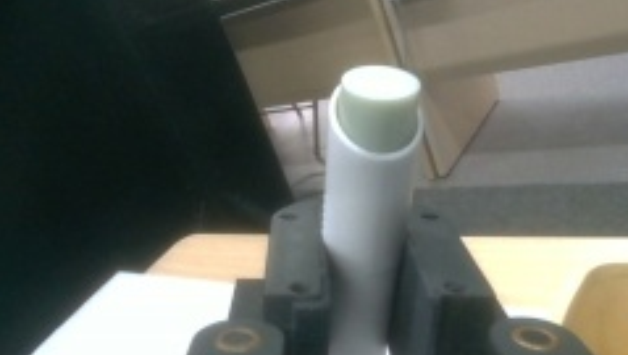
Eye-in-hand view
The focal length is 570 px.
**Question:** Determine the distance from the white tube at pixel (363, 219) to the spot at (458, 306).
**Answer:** 1.9 cm

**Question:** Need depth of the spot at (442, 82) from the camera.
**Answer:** 190.1 cm

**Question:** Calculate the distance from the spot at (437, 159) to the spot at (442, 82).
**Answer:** 25.3 cm

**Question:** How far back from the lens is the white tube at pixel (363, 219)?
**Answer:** 8.4 cm

